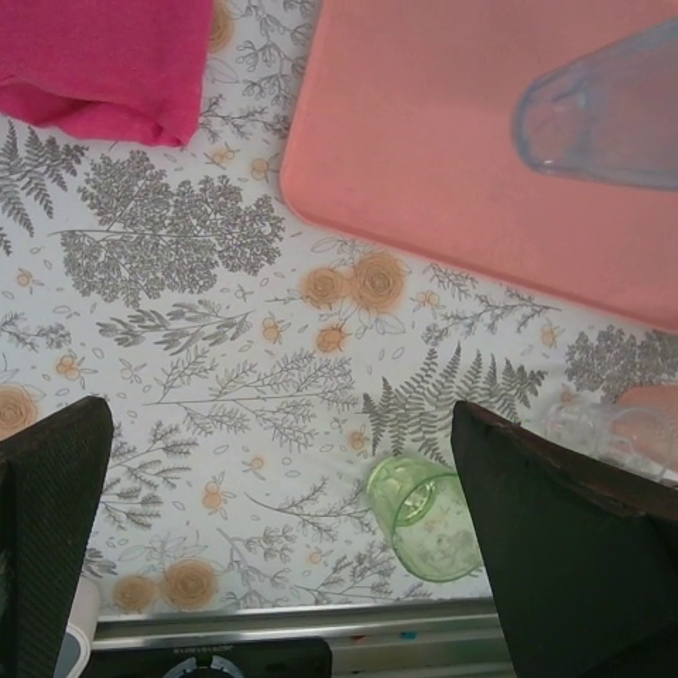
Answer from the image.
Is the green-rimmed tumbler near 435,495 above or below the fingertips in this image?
below

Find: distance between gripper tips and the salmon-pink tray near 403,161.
about 32.0 cm

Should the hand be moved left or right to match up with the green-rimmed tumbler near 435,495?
right

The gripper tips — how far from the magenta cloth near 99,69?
about 28.4 cm

